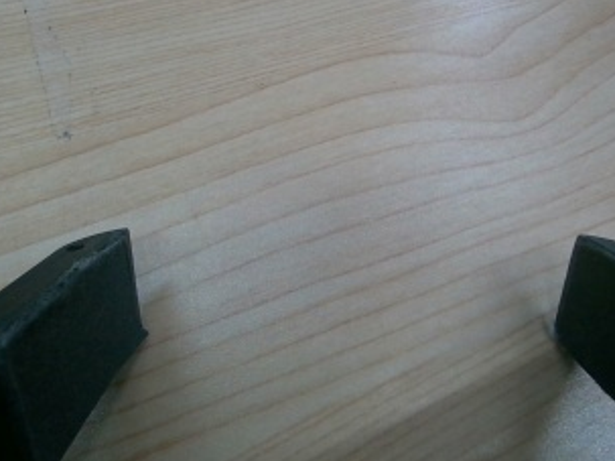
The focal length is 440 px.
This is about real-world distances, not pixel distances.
The segment joining pixel [238, 122] and pixel [396, 342] has a length of 73 mm.
Comparing pixel [238, 122] with pixel [536, 455], the nearer to the camera is pixel [536, 455].
The straight-line distance between pixel [605, 293] and pixel [236, 291] is 75 mm.
